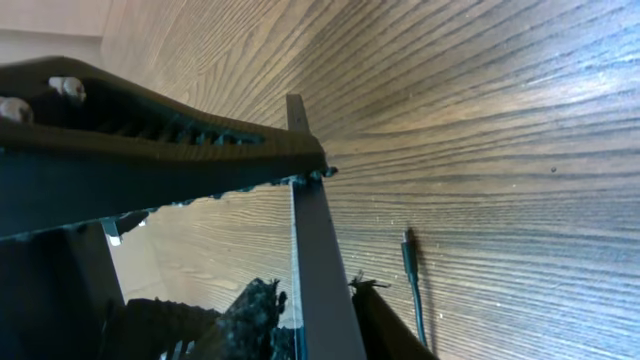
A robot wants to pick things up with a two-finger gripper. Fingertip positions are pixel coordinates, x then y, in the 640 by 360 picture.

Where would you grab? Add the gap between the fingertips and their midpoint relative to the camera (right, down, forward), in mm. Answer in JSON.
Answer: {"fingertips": [[401, 279], [437, 285]], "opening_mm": 29, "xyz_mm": [71, 72, 225]}

